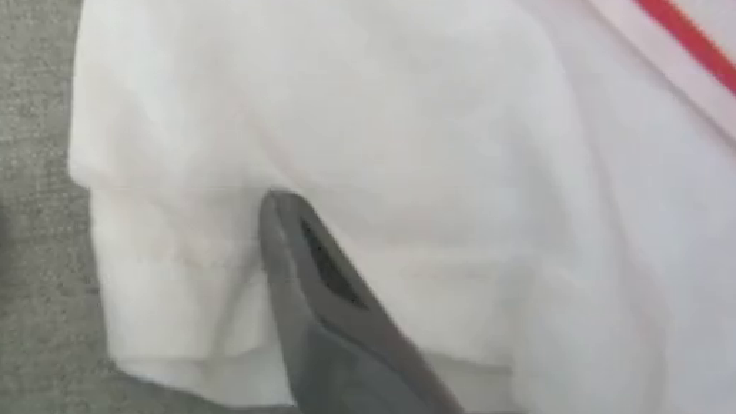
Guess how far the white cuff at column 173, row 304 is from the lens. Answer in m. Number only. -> 0.095
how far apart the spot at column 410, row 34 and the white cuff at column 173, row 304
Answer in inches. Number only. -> 2.2
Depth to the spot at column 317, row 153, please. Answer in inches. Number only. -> 4.4
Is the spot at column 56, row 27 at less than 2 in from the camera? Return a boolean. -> false
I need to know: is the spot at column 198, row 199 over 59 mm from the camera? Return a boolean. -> true
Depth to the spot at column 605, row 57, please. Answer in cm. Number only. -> 13.2
